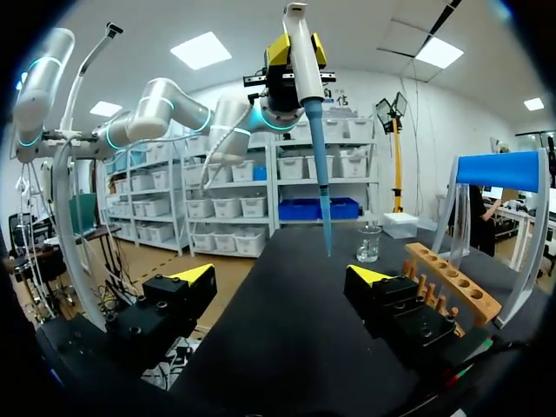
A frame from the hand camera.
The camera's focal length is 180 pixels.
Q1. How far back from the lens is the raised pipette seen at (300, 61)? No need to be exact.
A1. 13 cm

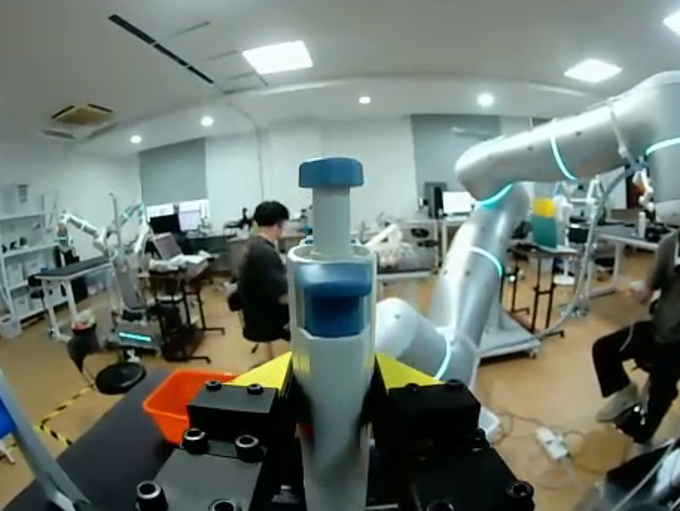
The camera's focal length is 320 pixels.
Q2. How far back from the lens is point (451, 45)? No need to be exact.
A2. 250 cm

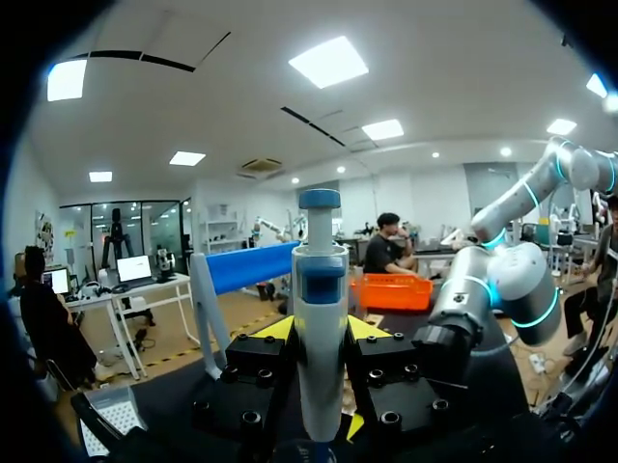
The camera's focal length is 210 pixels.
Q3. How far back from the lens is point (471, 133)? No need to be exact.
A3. 262 cm

